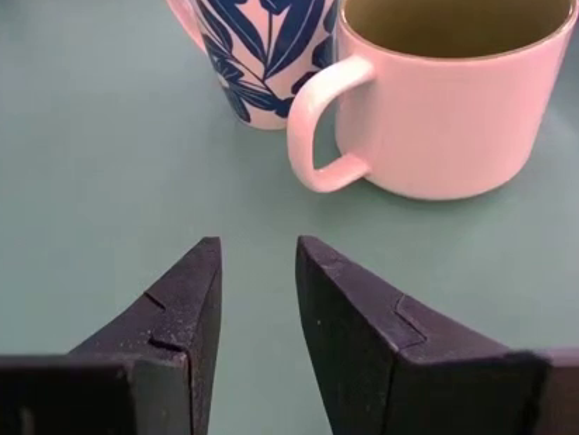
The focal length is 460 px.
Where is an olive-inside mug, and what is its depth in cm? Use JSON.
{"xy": [453, 73], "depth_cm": 17.4}
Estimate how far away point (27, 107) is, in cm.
36.8
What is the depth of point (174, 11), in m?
0.301
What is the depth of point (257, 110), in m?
0.284
